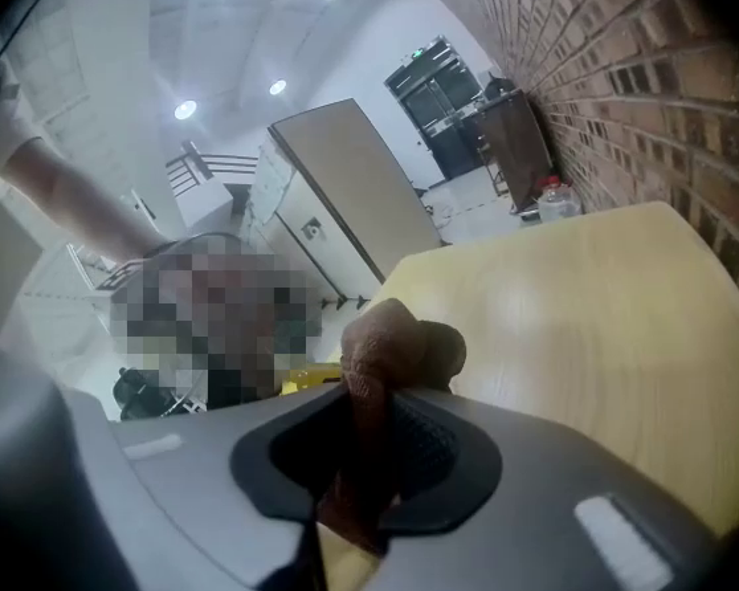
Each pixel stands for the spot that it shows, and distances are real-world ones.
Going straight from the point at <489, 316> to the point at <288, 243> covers 251.9 centimetres.
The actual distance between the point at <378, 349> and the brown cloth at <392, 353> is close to 0.8 centimetres.
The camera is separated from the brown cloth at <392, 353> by 10.4 centimetres.
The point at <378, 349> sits 10.3 centimetres from the camera.
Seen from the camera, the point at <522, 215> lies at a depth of 142.0 centimetres.
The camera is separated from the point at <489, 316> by 24.9 centimetres.
